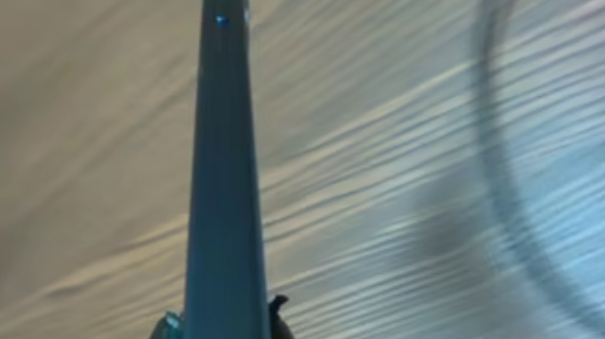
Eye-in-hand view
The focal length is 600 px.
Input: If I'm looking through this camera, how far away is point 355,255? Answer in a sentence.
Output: Looking through the camera, point 355,255 is about 13.2 inches away.
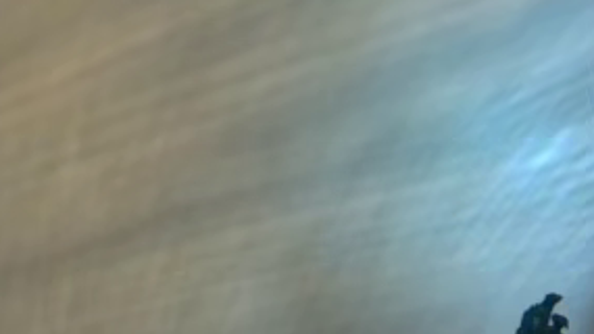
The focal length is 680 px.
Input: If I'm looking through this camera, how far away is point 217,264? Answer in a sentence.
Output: Looking through the camera, point 217,264 is about 8.7 inches away.
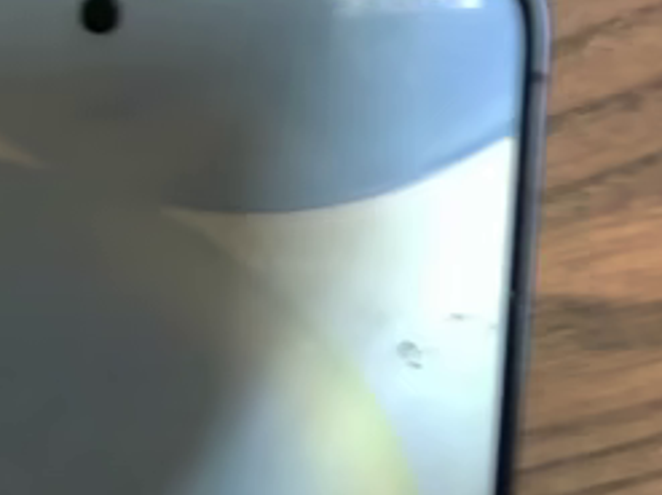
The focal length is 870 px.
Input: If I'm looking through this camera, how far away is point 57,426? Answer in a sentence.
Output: Looking through the camera, point 57,426 is about 3.2 inches away.
